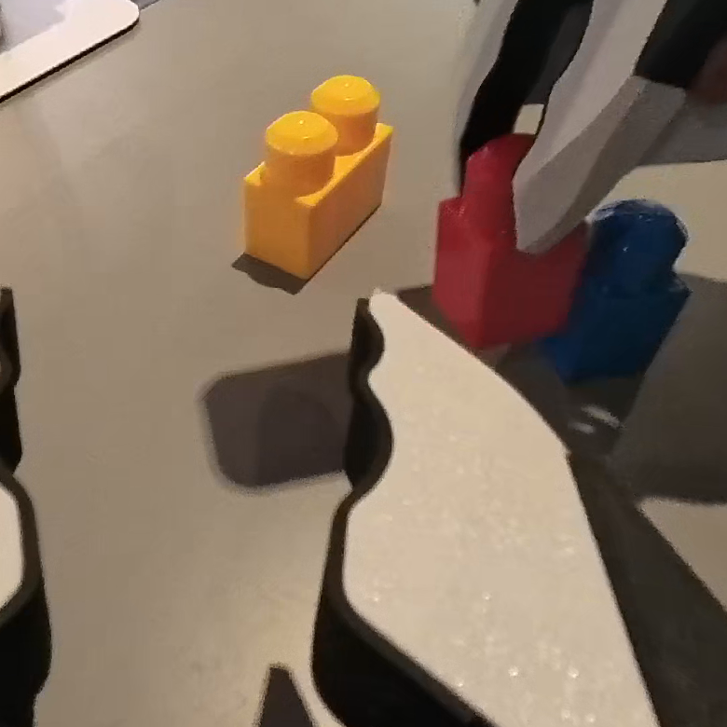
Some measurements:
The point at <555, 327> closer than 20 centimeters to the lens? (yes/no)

no

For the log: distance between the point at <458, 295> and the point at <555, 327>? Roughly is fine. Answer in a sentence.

The point at <555, 327> lies at a distance from the point at <458, 295> of about 3 centimeters.

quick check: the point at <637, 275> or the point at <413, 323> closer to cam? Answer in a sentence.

Between the point at <637, 275> and the point at <413, 323>, the one closer to the camera is the point at <413, 323>.

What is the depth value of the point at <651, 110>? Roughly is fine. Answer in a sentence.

Measured from the camera, the point at <651, 110> is 19 centimeters away.

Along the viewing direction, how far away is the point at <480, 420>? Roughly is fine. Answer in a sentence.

From where the picture was taken, the point at <480, 420> is about 10 centimeters away.

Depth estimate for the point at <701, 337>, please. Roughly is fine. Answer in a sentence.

The depth at the point at <701, 337> is 31 centimeters.

